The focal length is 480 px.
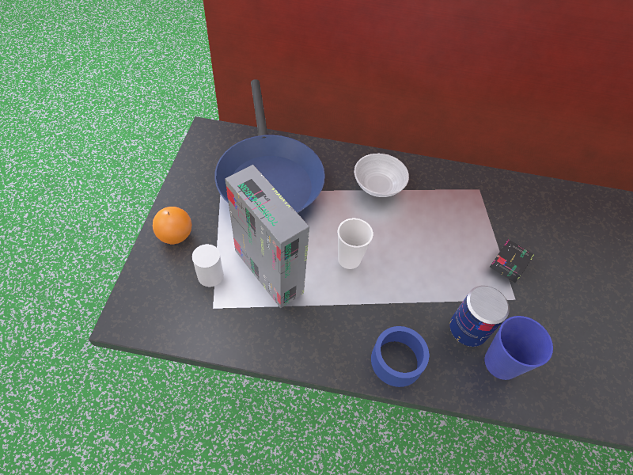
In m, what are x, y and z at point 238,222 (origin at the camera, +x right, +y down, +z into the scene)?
(-0.141, -0.026, 0.867)

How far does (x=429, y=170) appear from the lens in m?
1.151

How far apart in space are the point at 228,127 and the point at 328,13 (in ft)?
1.173

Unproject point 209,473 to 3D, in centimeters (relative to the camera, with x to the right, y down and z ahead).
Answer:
(-31.7, 69.8, 142.2)

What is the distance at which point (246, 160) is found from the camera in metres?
1.124

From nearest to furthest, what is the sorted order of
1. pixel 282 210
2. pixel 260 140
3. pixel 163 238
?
pixel 282 210
pixel 163 238
pixel 260 140

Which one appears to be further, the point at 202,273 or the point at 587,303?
the point at 587,303

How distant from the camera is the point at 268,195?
0.788 metres

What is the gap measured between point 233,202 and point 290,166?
32.1 centimetres

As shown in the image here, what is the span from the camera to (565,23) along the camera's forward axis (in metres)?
1.043

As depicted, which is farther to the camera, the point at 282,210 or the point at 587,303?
the point at 587,303

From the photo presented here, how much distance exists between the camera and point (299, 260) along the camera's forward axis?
0.824 metres

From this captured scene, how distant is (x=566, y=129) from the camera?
126.3 centimetres

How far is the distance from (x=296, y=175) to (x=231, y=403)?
2.726 feet

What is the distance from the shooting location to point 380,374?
33.11 inches

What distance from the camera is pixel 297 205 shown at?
1.061 meters

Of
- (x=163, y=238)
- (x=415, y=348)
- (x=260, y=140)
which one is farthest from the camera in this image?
(x=260, y=140)

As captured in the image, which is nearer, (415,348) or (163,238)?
(415,348)

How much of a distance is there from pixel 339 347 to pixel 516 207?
1.775 feet

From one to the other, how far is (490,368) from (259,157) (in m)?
0.672

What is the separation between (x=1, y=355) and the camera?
158.0 cm

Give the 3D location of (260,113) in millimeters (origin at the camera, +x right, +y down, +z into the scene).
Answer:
(-133, -294, 1144)

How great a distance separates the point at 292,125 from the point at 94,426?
109.6 centimetres
